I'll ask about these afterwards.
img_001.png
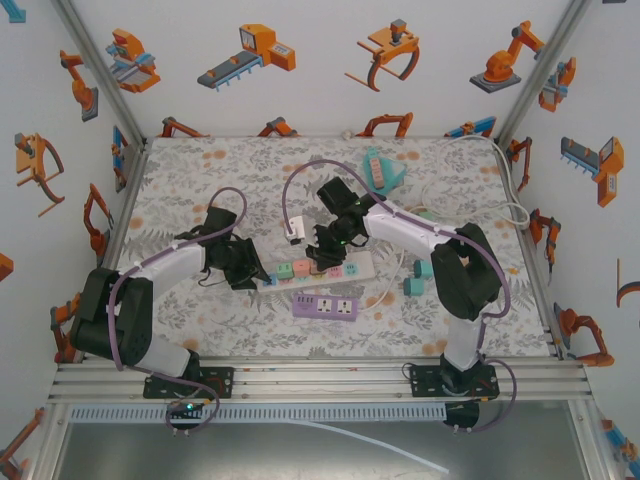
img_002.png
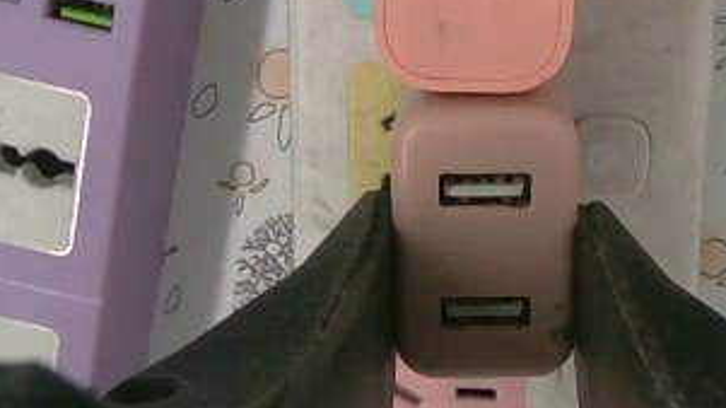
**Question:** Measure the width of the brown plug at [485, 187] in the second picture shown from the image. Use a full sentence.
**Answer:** The breadth of the brown plug at [485, 187] in the second picture shown is about 1.0 inches.

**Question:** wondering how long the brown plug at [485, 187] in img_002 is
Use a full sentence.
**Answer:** The longest measurement of the brown plug at [485, 187] in img_002 is around 1.6 inches.

